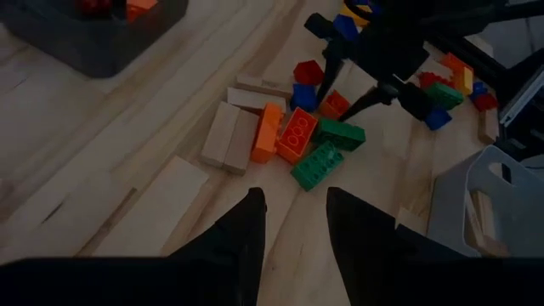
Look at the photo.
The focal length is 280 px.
To put the green brick at column 316, row 166 where the tan wooden block at column 219, row 135 is, should it go right or left in the photo?
(A) left
(B) right

A

Say the robot moves its gripper 0.4 m forward in the direction it's pointing. Would the fingertips end up past where they'd be level with the green brick at column 316, row 166?
(A) Yes
(B) No

A

Moving forward 0.1 m, would the gripper's fingertips go farther than the tan wooden block at column 219, row 135?
(A) No
(B) Yes

A

